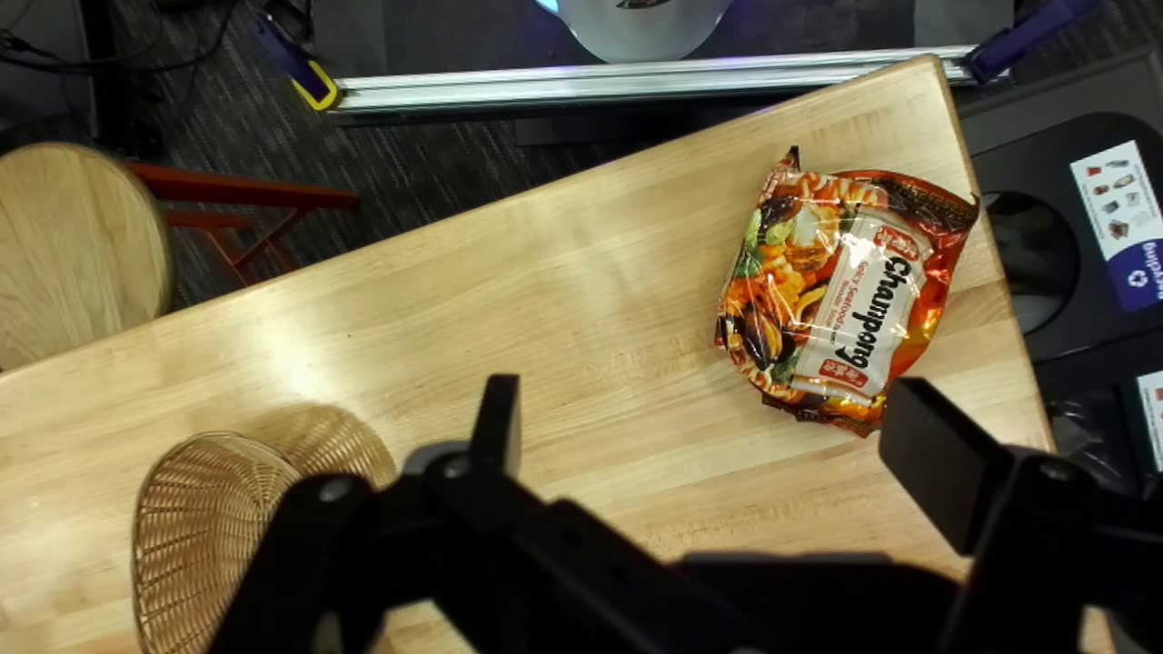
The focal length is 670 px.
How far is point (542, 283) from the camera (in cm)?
48.1
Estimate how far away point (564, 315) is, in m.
0.481
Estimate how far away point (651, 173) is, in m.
0.464
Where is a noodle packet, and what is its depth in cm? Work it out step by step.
Pixel: (854, 239)
Edge pixels: (790, 412), (882, 172)
Size in pixels = √((882 − 790)² + (412 − 172)²) = 257 px
Actual size ≈ 16.1 cm
Depth = focal length × actual size / size in pixels = 670 × 16.1 / 257 = 42.0 cm
